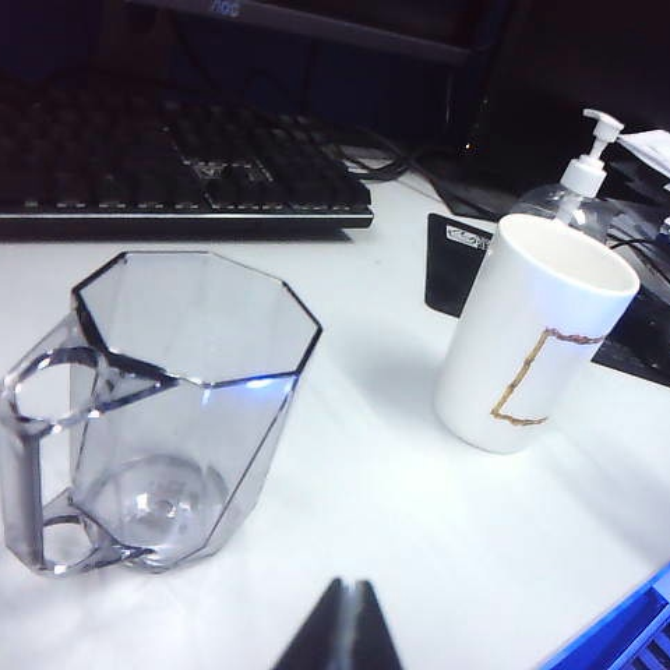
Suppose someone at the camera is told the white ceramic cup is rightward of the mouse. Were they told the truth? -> No.
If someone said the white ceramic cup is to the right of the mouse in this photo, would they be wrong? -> Yes.
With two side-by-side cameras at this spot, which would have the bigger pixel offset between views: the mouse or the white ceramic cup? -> The white ceramic cup.
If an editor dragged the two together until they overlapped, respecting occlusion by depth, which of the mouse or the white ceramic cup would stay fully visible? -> The white ceramic cup.
